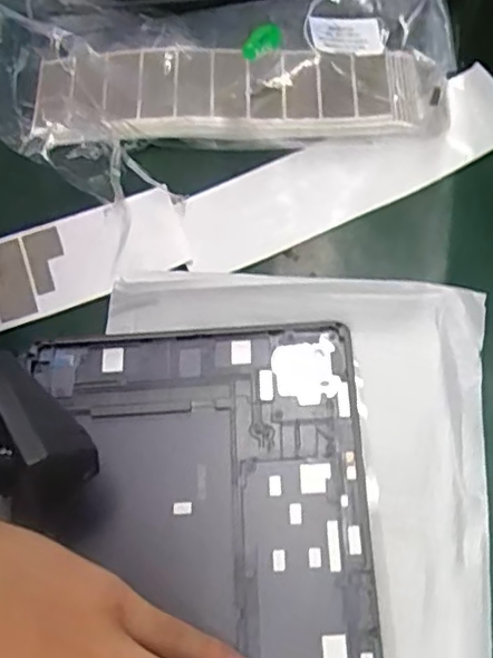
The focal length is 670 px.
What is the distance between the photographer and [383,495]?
313 millimetres

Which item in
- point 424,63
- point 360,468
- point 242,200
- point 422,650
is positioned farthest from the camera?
point 242,200

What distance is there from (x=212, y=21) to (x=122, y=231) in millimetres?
137

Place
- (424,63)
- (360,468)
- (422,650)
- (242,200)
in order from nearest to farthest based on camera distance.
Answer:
1. (422,650)
2. (360,468)
3. (424,63)
4. (242,200)

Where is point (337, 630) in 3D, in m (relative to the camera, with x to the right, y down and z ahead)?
(0.041, 0.135, 0.290)

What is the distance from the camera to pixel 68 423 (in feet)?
0.923

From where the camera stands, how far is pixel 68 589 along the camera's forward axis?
24.7 centimetres

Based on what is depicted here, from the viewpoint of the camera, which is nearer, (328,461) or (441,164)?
(328,461)

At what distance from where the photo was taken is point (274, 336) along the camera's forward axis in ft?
1.132

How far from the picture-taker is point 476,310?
0.340 meters

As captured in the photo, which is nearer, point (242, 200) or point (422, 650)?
point (422, 650)

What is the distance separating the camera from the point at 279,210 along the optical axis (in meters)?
0.393

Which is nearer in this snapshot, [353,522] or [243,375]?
[353,522]

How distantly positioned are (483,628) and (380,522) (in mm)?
63

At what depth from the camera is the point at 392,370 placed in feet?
1.095

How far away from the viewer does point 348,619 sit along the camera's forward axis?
291 millimetres

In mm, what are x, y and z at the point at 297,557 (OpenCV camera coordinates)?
(24, 106, 304)

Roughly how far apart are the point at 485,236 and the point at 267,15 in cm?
18.2

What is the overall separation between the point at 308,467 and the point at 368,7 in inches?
10.22

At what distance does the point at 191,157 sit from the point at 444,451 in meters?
0.222

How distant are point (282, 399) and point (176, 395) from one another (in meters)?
0.054

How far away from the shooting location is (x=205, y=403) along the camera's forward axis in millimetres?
336

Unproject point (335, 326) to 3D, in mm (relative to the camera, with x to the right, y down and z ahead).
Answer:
(46, -1, 340)
